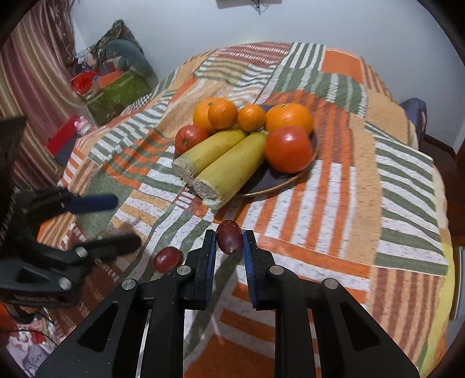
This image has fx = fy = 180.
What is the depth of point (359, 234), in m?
0.132
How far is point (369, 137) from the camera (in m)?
0.185
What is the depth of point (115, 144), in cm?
31.2
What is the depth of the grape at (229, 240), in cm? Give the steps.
True span ~ 2.5 cm
Edges: (228, 219), (230, 255)
Apparent span = sqrt((230 - 228)**2 + (255 - 219)**2) = 36 px
Depth = focal length * true span / apparent span = 180 * 2.5 / 36 = 12.5 cm
